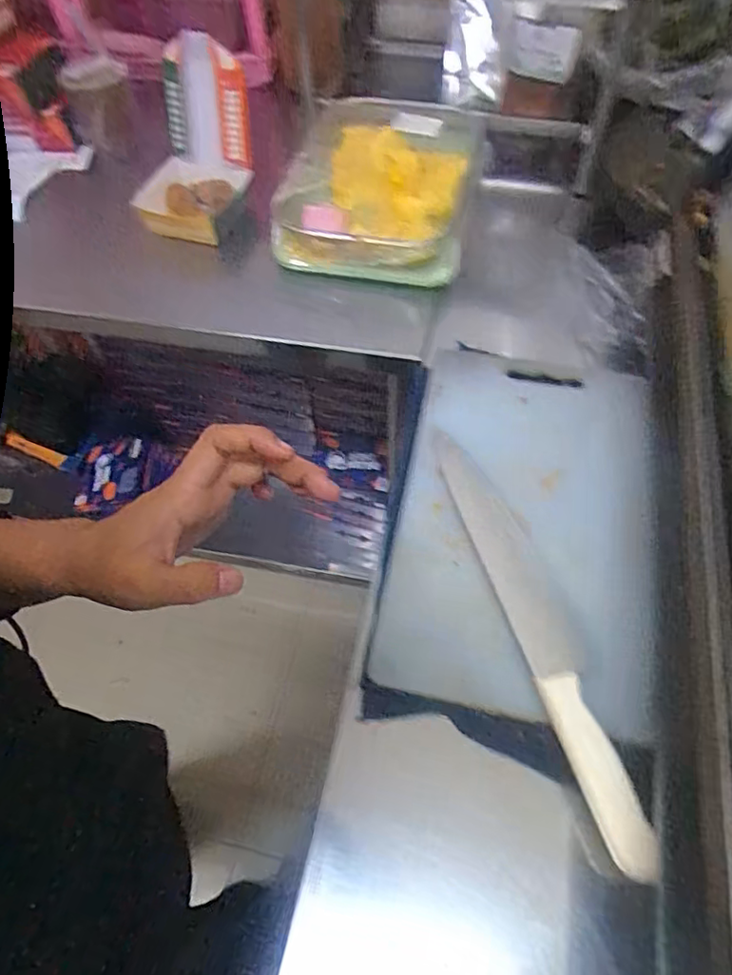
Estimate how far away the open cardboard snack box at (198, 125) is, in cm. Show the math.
Endpoints: (212, 38), (170, 239)
Physical size ~ 24.8 cm
Size in pixels = sqrt((212 - 170)**2 + (239 - 38)**2) = 205 px
Focal length ~ 610 px
Distance from the camera = focal length * physical size / size in pixels = 610 * 24.8 / 205 = 73.8 cm
